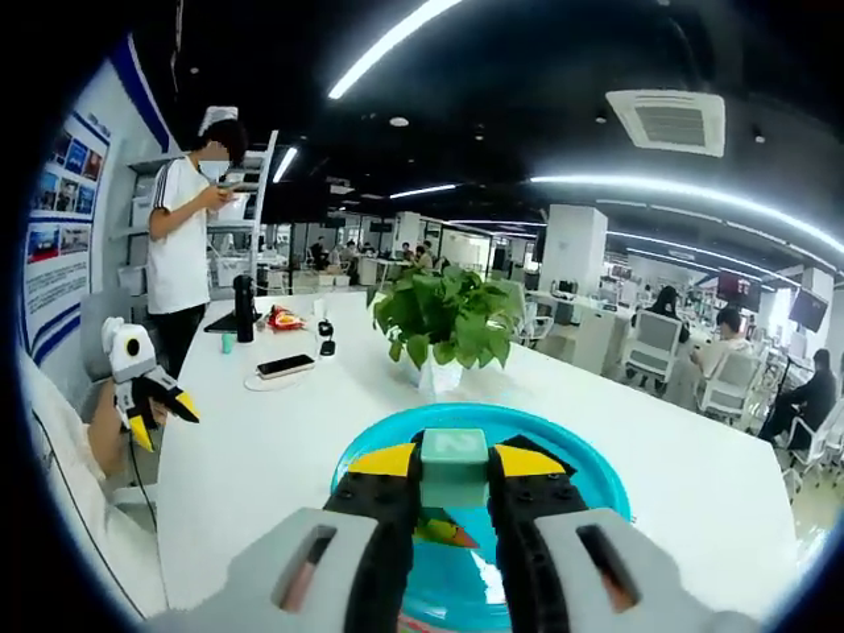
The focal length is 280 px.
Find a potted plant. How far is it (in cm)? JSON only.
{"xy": [452, 319], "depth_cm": 58.3}
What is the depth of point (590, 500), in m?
0.14
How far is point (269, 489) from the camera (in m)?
0.29
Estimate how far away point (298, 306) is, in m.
1.30
